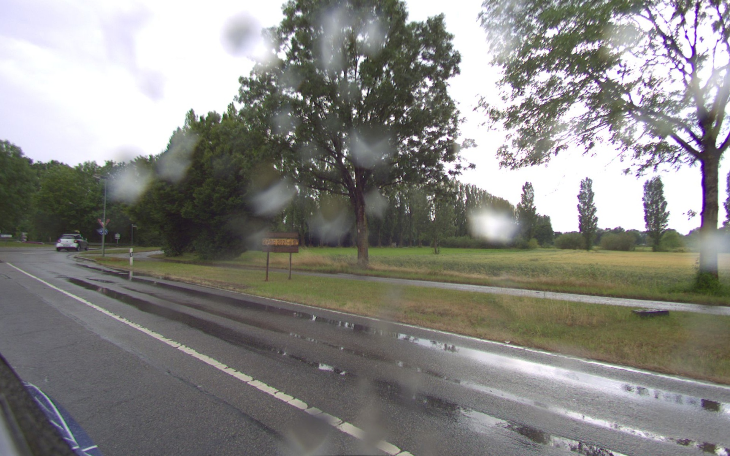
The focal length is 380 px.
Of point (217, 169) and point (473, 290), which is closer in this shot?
point (473, 290)

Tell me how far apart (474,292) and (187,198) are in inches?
868

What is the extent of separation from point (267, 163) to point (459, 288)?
1144cm

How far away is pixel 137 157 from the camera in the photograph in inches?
1244

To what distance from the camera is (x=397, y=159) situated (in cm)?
2017

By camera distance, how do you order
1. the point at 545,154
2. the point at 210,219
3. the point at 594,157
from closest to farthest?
the point at 594,157 → the point at 545,154 → the point at 210,219

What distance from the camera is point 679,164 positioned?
53.2 ft

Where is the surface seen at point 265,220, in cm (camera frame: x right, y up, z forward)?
(-659, 40, 2658)

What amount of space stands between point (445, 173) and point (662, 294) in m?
11.7

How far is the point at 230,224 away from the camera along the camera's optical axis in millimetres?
24756

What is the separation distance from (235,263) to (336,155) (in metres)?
10.0

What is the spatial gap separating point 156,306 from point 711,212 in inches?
1148

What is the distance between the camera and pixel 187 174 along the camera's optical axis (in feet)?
81.6

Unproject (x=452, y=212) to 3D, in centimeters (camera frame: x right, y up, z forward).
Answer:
(1404, 207, 5709)

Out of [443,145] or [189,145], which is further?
[189,145]

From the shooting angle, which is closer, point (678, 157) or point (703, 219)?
point (703, 219)

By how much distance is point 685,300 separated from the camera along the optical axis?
10.8m

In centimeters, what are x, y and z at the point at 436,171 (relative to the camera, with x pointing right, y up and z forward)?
(391, 275, 1929)

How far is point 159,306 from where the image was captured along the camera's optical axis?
26150 millimetres

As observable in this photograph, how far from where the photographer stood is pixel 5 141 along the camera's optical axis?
38852 mm

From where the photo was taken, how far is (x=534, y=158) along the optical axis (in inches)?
442

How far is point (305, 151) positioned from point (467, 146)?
8.13 metres

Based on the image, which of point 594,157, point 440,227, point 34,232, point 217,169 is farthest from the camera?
point 34,232
